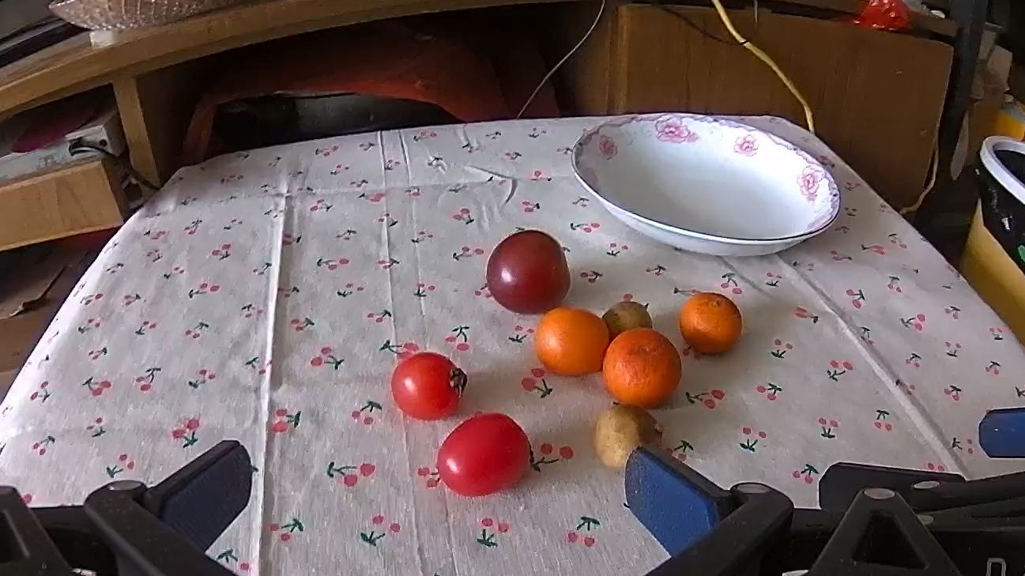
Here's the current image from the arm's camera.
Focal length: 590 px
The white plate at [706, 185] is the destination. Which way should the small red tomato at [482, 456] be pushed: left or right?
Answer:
right
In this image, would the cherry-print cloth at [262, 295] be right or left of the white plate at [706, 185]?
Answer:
left
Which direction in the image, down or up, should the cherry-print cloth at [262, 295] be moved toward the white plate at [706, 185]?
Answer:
up
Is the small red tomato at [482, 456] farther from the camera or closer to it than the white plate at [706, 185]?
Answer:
closer
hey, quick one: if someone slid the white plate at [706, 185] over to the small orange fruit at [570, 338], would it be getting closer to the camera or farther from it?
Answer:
closer
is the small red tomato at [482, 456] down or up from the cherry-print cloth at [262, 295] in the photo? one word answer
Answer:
down
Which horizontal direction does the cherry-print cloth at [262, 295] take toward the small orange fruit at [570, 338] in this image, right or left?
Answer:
right
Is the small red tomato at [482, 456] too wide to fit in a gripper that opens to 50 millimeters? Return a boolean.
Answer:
False
